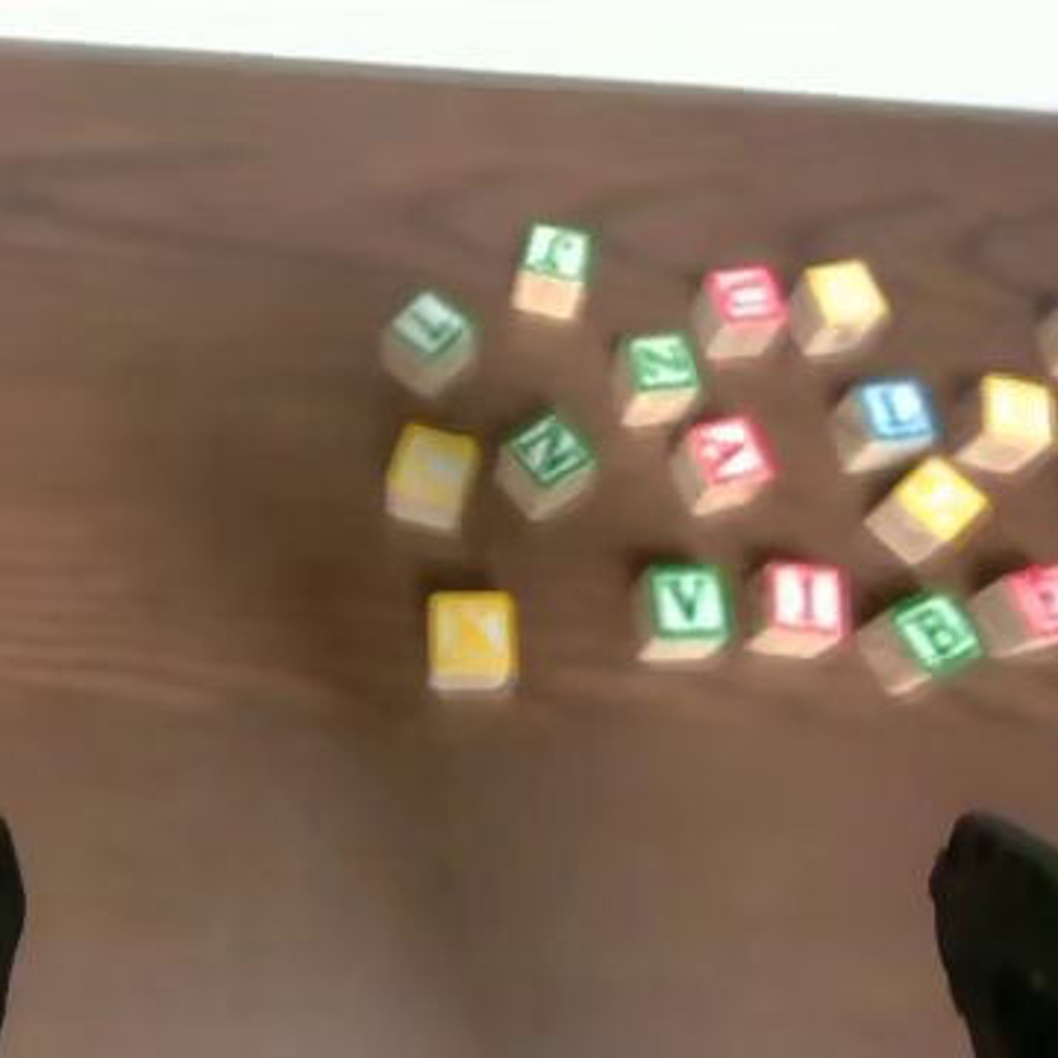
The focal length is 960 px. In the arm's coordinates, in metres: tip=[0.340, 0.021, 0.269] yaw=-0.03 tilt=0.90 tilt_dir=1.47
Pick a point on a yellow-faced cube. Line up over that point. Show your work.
Yellow-faced cube: pixel (468, 636)
Spot straight below the gripper: (395, 947)
Error right in the picture: about 0.023 m
Error up in the picture: about 0.107 m
Picture right, in the arm's axes = (cos(yaw), sin(yaw)) = (cos(-0.03), sin(-0.03)) = (1.000, -0.030)
Picture up, in the arm's axes = (-sin(yaw), cos(yaw)) = (0.030, 1.000)
Move = error right * picture right + error up * picture up = 0.023 * (1.000, -0.030) + 0.107 * (0.030, 1.000) = (0.026, 0.106) m
New position = tip + move = (0.340, 0.021) + (0.026, 0.106) = (0.366, 0.127) m
Length of the move = sqrt(0.026^2 + 0.106^2) = 0.109 m
Already lined up (within 0.02 m)? 0.109 >= 0.02, so no
